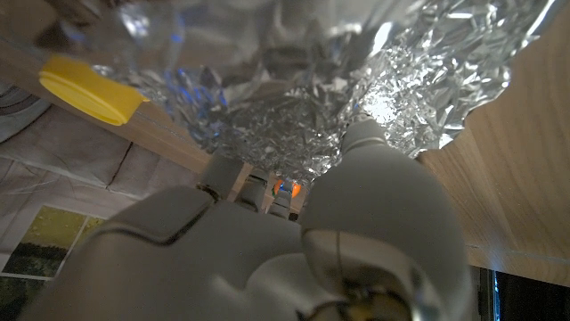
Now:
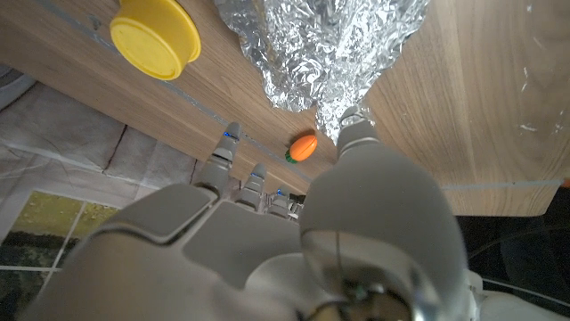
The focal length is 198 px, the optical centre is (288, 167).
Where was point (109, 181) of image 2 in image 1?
[111, 196]
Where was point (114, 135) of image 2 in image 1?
[120, 151]
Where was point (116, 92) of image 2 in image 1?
hidden
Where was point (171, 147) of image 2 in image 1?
[174, 163]
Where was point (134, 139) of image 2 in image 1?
[138, 155]
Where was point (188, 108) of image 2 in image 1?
[172, 136]
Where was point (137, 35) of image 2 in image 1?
[66, 89]
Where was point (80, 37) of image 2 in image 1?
hidden
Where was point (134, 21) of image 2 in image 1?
[57, 78]
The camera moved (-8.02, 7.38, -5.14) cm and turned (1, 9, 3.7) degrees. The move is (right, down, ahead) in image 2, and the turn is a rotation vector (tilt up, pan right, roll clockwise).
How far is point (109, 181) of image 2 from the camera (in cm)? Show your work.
In image 1: (111, 196)
Lens distortion: small
With the camera's turn undone = (111, 196) rotated by (-1, -9, -3.7) degrees = (47, 220)
Disparity in x = 47 - 109 = -62 px
Pixels from centre = 47 - 288 = -241 px
Depth = (focal length × move right - pixels from centre × move ahead) / disparity = (198 × (-8.02) - (-241) × (-5.14)) / (-62) = (-1587.96 - 1238.74) / (-62) = -2826.7 / (-62) = 45.6 cm
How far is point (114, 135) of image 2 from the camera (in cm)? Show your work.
In image 1: (120, 151)
Lens distortion: small
With the camera's turn undone = (120, 151) rotated by (-1, -9, -3.7) degrees = (57, 166)
Disparity in x = 57 - 114 = -57 px
Pixels from centre = 57 - 288 = -231 px
Depth = (focal length × move right - pixels from centre × move ahead) / disparity = (198 × (-8.02) - (-231) × (-5.14)) / (-57) = (-1587.96 - 1187.34) / (-57) = -2775.3 / (-57) = 48.7 cm
